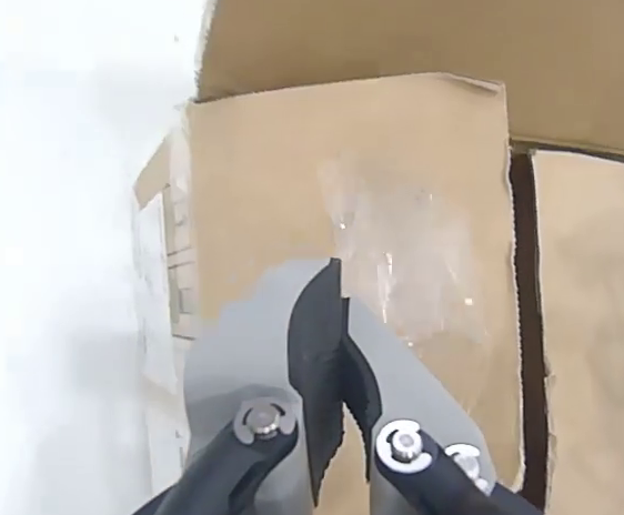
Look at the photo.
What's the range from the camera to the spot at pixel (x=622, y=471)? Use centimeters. 30.9 centimeters
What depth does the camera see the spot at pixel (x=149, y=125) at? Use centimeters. 36.5 centimeters
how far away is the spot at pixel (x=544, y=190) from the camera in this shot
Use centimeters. 30.6 centimeters
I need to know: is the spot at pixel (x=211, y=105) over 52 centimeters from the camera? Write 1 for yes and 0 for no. 0
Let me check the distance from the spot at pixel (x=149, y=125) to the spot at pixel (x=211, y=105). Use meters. 0.167 meters
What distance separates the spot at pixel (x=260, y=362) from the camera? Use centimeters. 9.5 centimeters
